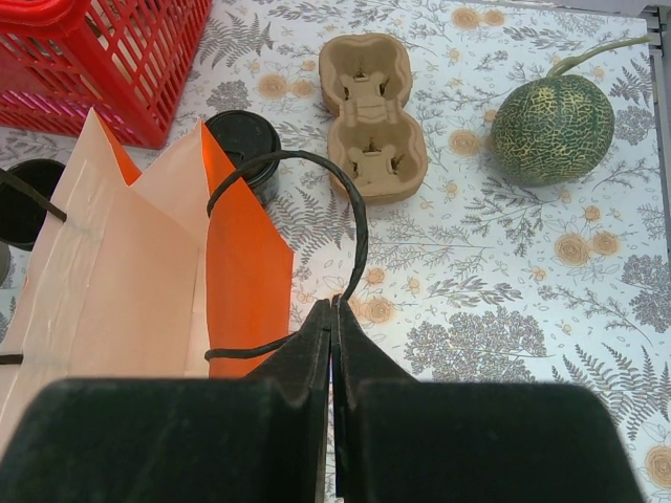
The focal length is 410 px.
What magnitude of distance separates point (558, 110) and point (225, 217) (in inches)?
13.40

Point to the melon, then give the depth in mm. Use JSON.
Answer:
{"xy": [553, 128], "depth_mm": 400}

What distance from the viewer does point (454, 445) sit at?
0.031 metres

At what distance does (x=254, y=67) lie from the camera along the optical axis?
558 millimetres

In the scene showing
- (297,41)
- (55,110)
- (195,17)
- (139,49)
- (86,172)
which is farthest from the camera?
(297,41)

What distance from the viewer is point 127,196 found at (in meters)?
0.229

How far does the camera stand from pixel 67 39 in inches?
12.36

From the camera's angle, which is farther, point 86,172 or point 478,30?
point 478,30

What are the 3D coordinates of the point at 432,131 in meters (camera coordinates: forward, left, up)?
(0.526, -0.124, 0.160)

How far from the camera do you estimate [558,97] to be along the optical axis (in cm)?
39.9

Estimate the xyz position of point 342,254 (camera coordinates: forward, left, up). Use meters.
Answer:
(0.480, -0.007, 0.002)

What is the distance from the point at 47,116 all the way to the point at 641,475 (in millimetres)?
745

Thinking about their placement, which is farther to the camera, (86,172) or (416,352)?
(416,352)

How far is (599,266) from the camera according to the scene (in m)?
0.473

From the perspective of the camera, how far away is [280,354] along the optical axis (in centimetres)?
9.3

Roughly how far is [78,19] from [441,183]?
1.277ft

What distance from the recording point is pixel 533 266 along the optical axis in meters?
0.474

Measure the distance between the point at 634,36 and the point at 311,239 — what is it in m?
0.535
